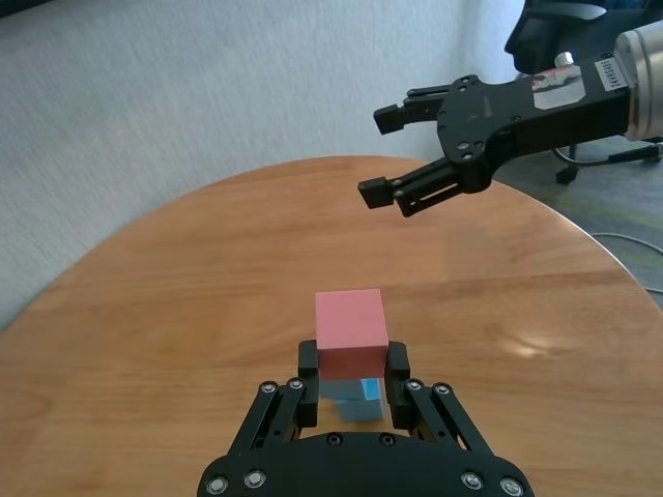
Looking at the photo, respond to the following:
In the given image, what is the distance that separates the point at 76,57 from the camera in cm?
42.4

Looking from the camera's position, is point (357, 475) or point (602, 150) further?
point (602, 150)

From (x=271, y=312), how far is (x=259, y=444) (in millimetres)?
242

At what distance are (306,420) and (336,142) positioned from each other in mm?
783

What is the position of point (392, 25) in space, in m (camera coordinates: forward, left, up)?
(0.946, -0.153, 0.533)

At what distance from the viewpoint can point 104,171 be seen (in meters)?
0.478

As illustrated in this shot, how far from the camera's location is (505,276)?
1.129ft

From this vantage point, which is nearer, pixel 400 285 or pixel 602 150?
pixel 400 285

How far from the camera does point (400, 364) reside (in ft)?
0.538

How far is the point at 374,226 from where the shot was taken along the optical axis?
16.60 inches

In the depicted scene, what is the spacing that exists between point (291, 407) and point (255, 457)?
0.109ft

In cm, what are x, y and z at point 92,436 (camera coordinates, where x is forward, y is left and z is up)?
(31.0, 18.0, -14.2)

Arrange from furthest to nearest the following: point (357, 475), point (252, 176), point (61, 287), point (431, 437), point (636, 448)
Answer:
point (252, 176)
point (61, 287)
point (636, 448)
point (431, 437)
point (357, 475)

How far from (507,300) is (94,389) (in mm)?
351

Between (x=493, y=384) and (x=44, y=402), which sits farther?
(x=44, y=402)

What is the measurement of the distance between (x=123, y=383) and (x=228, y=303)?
0.358 ft

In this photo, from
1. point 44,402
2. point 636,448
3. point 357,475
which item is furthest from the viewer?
point 44,402

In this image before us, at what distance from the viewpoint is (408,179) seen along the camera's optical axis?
0.238 metres

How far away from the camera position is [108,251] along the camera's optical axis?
48.1 cm

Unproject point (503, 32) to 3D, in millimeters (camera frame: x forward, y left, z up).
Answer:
(1727, -760, 945)

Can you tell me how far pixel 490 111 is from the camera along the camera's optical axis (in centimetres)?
23.8

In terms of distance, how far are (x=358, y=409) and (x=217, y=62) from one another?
0.510 meters

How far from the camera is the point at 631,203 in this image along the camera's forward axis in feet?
4.595
